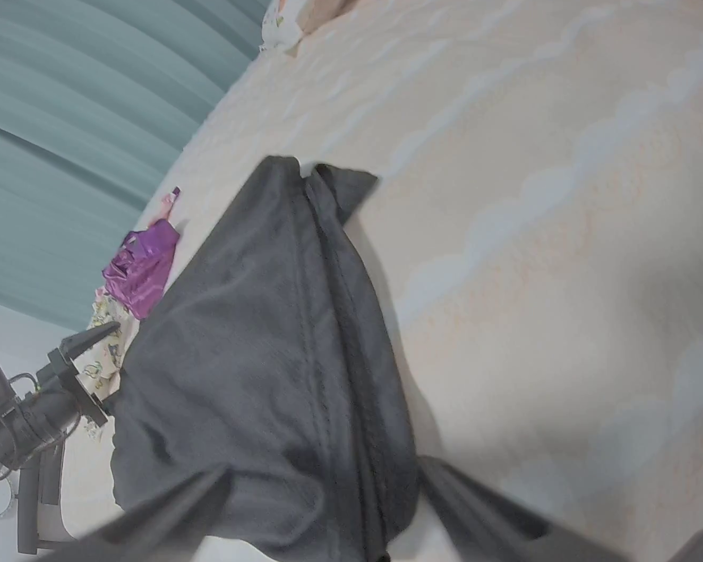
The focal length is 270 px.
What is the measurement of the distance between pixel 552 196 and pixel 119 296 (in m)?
0.605

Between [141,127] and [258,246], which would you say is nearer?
[258,246]

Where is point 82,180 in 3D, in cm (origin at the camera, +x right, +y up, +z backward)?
(-155.1, 67.8, -114.7)

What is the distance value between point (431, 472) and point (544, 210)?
0.316ft

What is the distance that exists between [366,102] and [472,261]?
16.6cm

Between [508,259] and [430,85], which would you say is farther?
[430,85]

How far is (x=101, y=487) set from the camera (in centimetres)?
26.3

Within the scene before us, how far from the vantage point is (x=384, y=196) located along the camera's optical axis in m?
0.142

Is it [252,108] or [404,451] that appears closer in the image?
[404,451]

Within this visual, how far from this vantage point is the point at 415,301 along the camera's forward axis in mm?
106

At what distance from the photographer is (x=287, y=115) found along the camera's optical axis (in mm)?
293

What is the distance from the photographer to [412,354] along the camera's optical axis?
0.097 metres

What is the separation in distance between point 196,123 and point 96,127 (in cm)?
56.7

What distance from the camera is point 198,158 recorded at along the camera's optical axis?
1.906 feet

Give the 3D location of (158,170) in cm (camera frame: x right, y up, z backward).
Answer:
(-109.3, 69.0, -134.2)

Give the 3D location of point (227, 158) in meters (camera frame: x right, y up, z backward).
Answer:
(-0.181, 0.191, -0.381)

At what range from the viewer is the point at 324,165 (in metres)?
0.172

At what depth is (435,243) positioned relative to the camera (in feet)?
0.366

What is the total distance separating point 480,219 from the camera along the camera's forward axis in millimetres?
103

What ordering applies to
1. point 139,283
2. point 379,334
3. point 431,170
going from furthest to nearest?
point 139,283 > point 431,170 > point 379,334

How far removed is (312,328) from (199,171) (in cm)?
53.2

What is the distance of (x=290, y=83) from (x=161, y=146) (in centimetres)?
139.7

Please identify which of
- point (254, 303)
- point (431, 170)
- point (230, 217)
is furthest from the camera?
point (230, 217)
